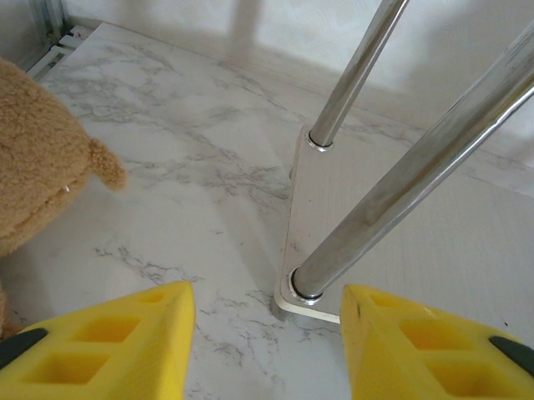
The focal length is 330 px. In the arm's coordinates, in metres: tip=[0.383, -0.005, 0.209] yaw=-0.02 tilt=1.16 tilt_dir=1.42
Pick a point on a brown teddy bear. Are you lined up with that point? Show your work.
Brown teddy bear: pixel (48, 156)
Spot straight below the gripper: (199, 381)
Gap right in the picture ≈ -0.133 m
Gap up in the picture ≈ 0.126 m
Picture right, in the arm's axes = (cos(yaw), sin(yaw)) = (cos(-0.02), sin(-0.02)) = (1.000, -0.020)
Picture up, in the arm's axes = (-sin(yaw), cos(yaw)) = (0.020, 1.000)
Move = gap right * picture right + gap up * picture up = -0.133 * (1.000, -0.020) + 0.126 * (0.020, 1.000) = (-0.130, 0.129) m
New position = tip + move = (0.383, -0.005) + (-0.130, 0.129) = (0.253, 0.124) m
Distance to move = sqrt((-0.130)^2 + 0.129^2) = 0.183 m
Lined up (within 0.02 m)? 0.183 >= 0.02, so no
